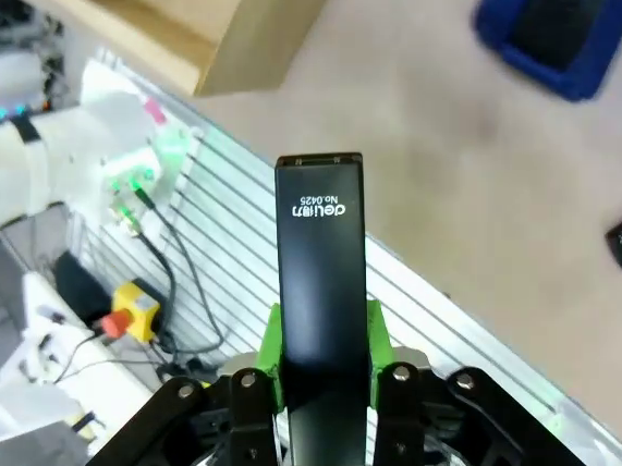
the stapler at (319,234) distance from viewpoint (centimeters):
12.9
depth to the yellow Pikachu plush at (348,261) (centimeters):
Not in frame.
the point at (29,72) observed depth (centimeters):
147.8
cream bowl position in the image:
Can't see any cream bowl.
